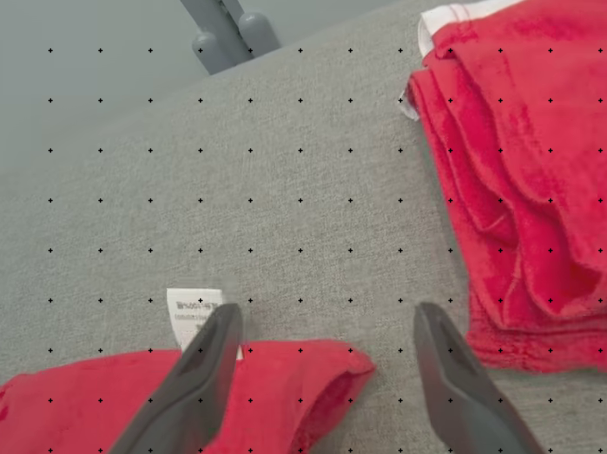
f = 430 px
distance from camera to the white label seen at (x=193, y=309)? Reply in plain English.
The camera is separated from the white label seen at (x=193, y=309) by 0.161 m.
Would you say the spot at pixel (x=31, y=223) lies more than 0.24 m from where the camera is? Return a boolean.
true
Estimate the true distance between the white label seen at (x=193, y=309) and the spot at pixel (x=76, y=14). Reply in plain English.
Taking depth into account, the white label seen at (x=193, y=309) and the spot at pixel (x=76, y=14) are 0.584 m apart.
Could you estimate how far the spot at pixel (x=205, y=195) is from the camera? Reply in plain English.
Relative to the camera, the spot at pixel (x=205, y=195) sits at a depth of 0.242 m.
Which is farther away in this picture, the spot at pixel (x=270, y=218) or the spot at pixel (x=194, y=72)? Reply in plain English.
Comparing the spot at pixel (x=270, y=218) with the spot at pixel (x=194, y=72), the object at greater depth is the spot at pixel (x=194, y=72).
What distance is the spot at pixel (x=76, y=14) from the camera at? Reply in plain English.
The camera depth at the spot at pixel (x=76, y=14) is 0.592 m.
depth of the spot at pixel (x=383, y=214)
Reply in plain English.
Measured from the camera, the spot at pixel (x=383, y=214) is 0.187 m away.
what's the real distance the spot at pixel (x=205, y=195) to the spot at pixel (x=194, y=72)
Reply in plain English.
The estimated distance from the spot at pixel (x=194, y=72) to the spot at pixel (x=205, y=195) is 0.485 m.
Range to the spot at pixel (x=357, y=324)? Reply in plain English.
The spot at pixel (x=357, y=324) sits 0.165 m from the camera.
